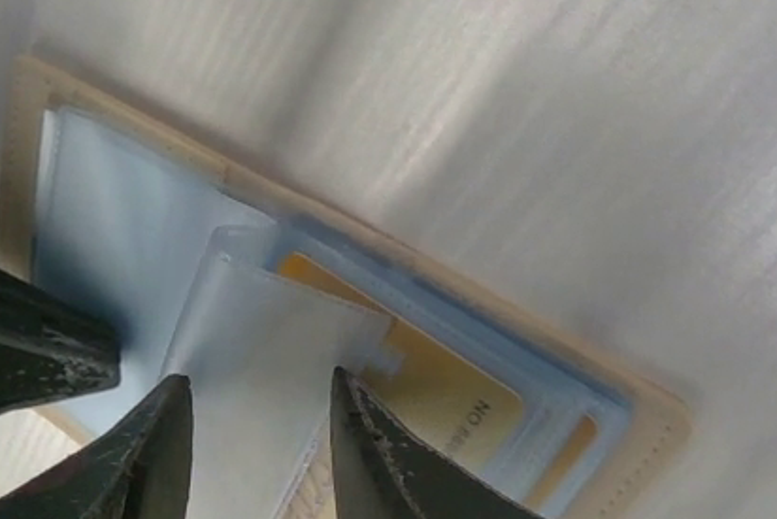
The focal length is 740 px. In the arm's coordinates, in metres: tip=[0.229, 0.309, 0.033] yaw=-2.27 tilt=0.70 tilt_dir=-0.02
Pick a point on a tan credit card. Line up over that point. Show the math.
Tan credit card: at (455, 406)
Spot straight below the gripper: (296, 362)
Offset right in the image ≈ 0.035 m
Offset up in the image ≈ -0.002 m
Image right, in the arm's axes = (cos(yaw), sin(yaw)) = (cos(-2.27), sin(-2.27)) = (-0.644, -0.765)
Image up, in the arm's axes = (-sin(yaw), cos(yaw)) = (0.765, -0.644)
Move = offset right × image right + offset up × image up = 0.035 × (-0.644, -0.765) + (-0.002) × (0.765, -0.644) = (-0.024, -0.025) m
Target = tip + move = (0.229, 0.309) + (-0.024, -0.025) = (0.205, 0.284) m
Distance to move = √((-0.024)² + (-0.025)²) = 0.035 m
Lined up before moving (within 0.02 m)? 0.035 ≥ 0.02, so no
